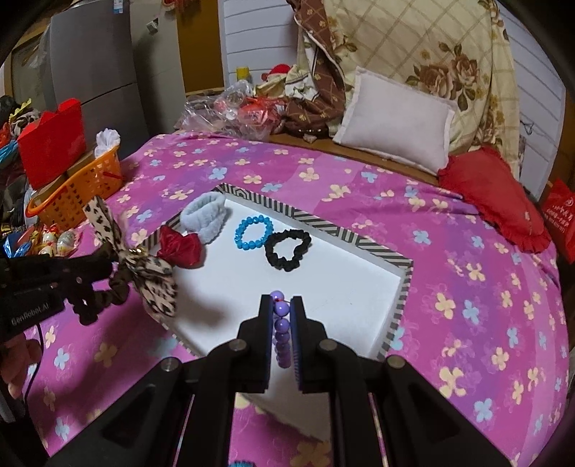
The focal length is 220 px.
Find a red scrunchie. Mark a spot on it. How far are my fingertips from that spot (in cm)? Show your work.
Where the fingertips would meet: pixel (279, 306), depth ≈ 12.9 cm
Red scrunchie: pixel (182, 246), depth ≈ 28.4 cm
Ahead = object depth - fingertip depth = 28.4 - 12.9 = 15.5 cm
Right of the fingertips ≈ -13.3 cm
Down from the fingertips ≈ -3.5 cm
Distance = √(ahead² + right² + down²) = √(15.5² + (-13.3)² + (-3.5)²) = 20.7 cm
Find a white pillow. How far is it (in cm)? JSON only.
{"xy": [397, 120], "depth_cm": 56.9}
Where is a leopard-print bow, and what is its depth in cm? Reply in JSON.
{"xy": [144, 273], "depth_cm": 15.0}
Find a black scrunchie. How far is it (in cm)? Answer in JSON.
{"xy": [288, 250], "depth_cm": 30.4}
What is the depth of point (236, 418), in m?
0.161
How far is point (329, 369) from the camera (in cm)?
7.0
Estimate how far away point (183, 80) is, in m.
1.005
